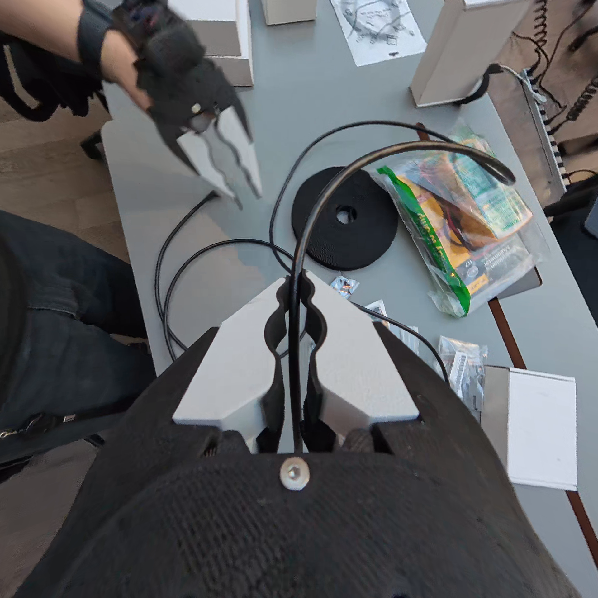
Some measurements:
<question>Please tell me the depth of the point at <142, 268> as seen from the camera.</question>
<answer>42.7 centimeters</answer>
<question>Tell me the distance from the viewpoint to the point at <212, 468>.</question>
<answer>5.1 centimeters</answer>
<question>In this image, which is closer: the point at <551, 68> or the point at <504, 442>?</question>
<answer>The point at <504, 442></answer>
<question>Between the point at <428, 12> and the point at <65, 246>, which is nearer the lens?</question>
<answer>The point at <65, 246></answer>
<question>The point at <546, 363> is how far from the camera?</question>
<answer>43.8 centimeters</answer>
